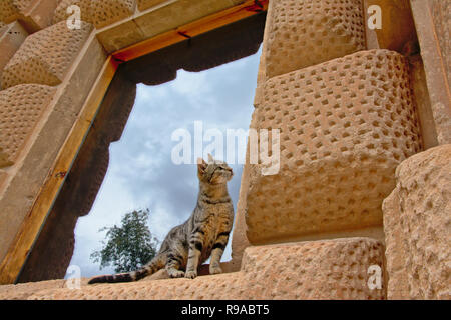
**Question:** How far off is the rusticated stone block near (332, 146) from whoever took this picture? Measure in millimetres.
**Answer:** It's roughly 1566 mm from the lens.

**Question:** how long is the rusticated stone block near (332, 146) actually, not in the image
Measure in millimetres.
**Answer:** About 720 mm.

